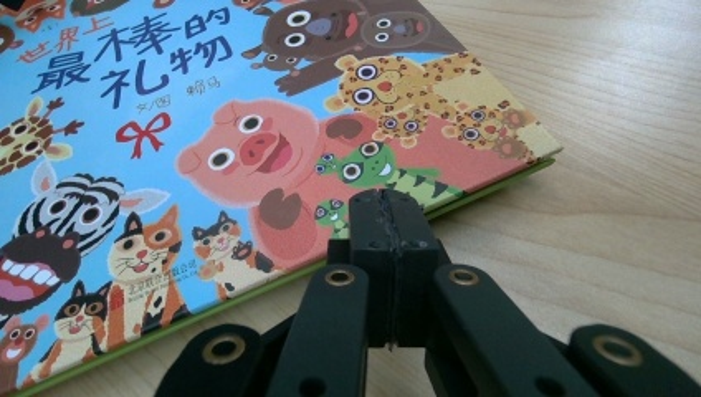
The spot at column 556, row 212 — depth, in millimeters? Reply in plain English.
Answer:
The spot at column 556, row 212 has a depth from the camera of 124 millimeters.
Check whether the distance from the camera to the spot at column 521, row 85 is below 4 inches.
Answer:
No.
